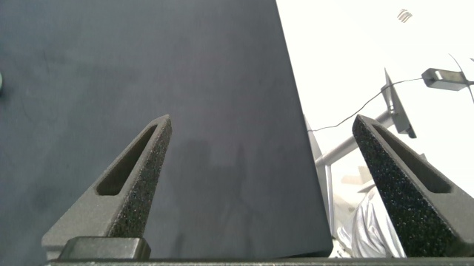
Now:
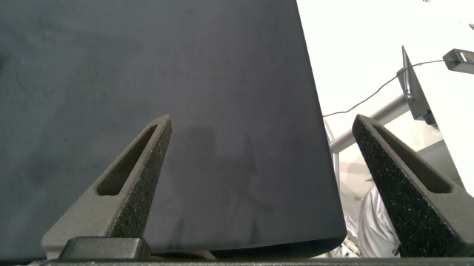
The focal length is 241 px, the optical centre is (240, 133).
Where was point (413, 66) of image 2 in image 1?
[394, 84]
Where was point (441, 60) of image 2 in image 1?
[419, 78]
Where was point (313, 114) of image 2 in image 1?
[300, 133]
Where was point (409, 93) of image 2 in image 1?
[392, 108]
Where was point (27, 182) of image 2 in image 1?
[31, 207]
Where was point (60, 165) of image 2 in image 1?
[63, 190]
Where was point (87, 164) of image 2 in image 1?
[88, 188]
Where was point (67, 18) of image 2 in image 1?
[69, 50]
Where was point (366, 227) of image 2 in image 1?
[358, 240]
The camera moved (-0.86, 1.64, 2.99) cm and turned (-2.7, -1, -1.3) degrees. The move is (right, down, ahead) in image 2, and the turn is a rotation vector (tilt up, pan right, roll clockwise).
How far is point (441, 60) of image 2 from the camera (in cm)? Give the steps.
Match in image 1: (419, 78)
Lens distortion: small
Corrected for the turn = (419, 78) rotated by (2.7, 1, 1.3) degrees = (429, 69)
Shift in x = 429 − 441 = -12 px
Pixels from centre = 429 − 240 = 189 px
Depth = (focal length × move right − pixels from centre × move ahead) / shift = (241 × (-0.86) − 189 × 2.99) / (-12) = (-207.26 − 565.11) / (-12) = -772.37 / (-12) = 64.4 cm
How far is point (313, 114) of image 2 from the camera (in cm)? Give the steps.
Match in image 1: (300, 133)
Lens distortion: small
Corrected for the turn = (300, 133) rotated by (2.7, 1, 1.3) degrees = (305, 123)
Shift in y = 123 − 114 = 9 px, too small to triangulate
Depth by eye ≈ 44.9 cm
